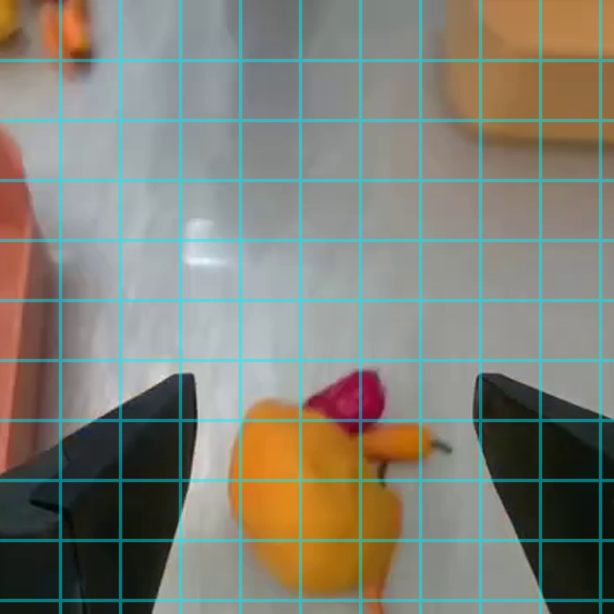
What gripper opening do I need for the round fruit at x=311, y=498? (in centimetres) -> 5.1 centimeters
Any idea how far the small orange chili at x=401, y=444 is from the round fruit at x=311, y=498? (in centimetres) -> 6.5 centimeters
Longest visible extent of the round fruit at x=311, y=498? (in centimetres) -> 7.6 centimeters
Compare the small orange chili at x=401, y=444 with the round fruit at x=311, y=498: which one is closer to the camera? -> the round fruit
